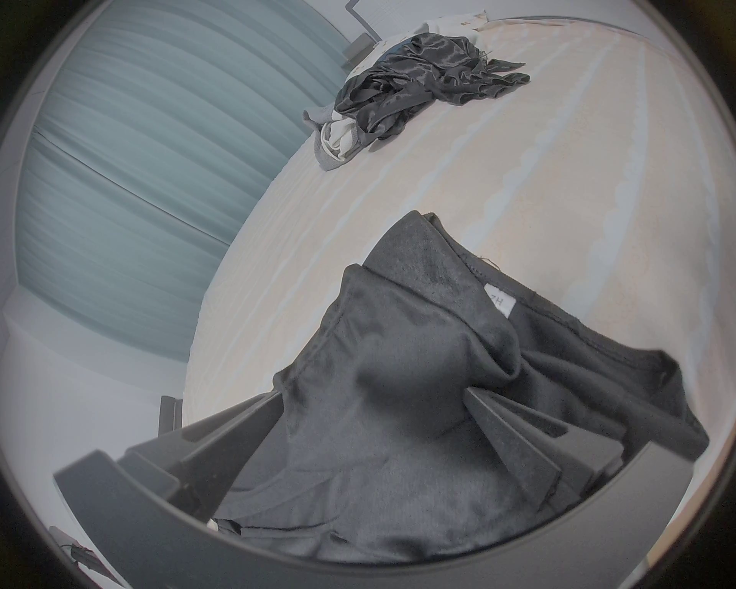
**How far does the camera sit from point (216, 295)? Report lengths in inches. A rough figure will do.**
29

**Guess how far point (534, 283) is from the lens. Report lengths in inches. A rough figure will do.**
4

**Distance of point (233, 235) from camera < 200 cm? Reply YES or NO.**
YES.

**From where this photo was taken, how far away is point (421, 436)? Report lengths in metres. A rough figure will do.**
0.09

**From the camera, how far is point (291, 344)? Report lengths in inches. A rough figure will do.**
8

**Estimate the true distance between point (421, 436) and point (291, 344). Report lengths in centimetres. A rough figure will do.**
17

